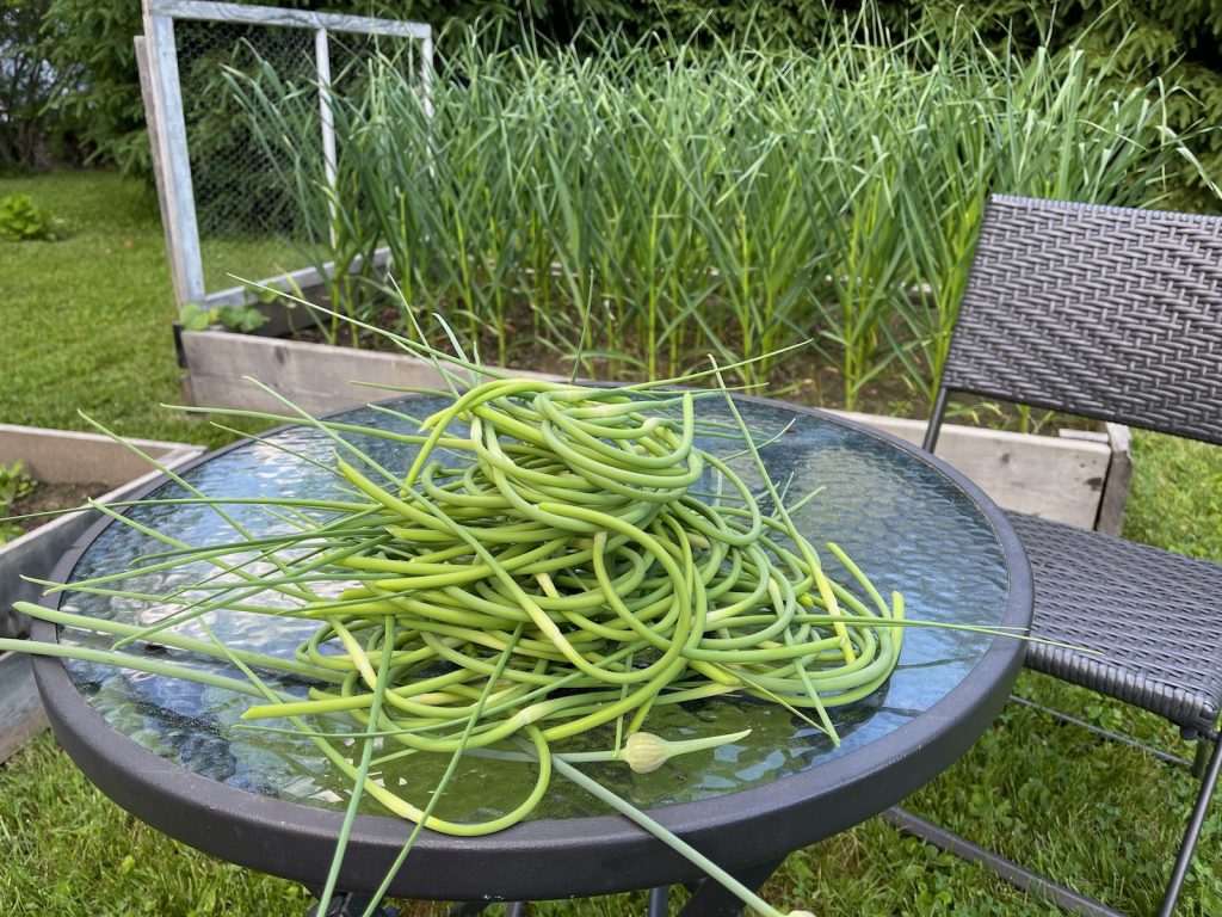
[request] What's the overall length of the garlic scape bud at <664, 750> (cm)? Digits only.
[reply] 7.8
